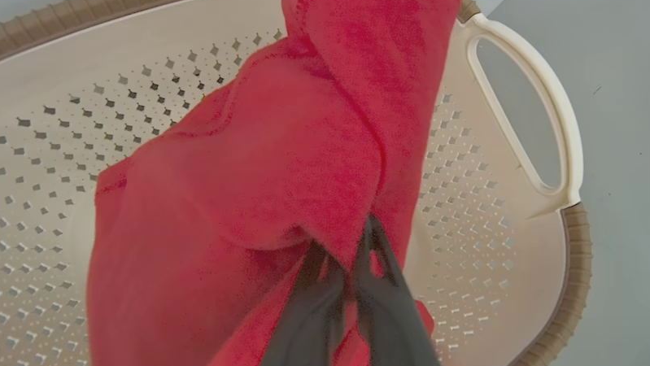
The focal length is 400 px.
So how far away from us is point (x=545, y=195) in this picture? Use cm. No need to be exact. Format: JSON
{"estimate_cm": 20}
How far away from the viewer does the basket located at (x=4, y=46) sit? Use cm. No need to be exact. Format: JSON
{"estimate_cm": 16}
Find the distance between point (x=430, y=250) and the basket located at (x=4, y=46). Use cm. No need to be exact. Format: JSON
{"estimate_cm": 26}
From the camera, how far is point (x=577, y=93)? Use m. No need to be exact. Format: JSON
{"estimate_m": 0.38}
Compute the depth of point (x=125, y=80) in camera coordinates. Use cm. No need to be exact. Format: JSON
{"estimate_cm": 22}
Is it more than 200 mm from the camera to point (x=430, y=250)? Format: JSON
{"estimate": true}
